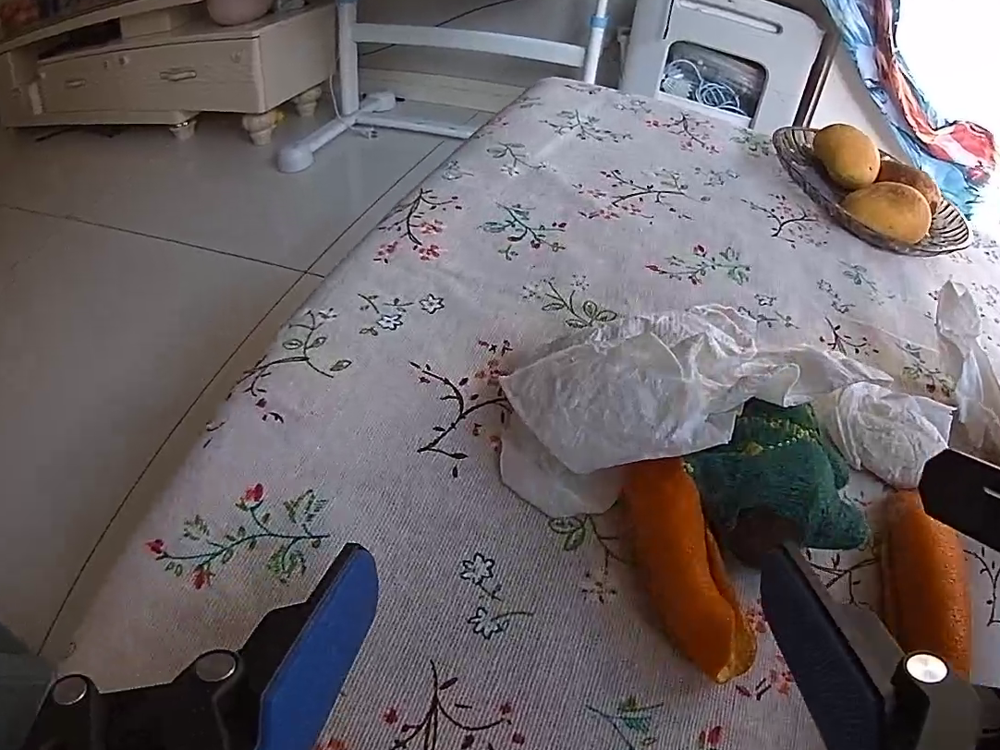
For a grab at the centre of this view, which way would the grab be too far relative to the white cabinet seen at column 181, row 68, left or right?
right
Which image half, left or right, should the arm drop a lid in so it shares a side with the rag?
right
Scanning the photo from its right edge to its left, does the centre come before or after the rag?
after
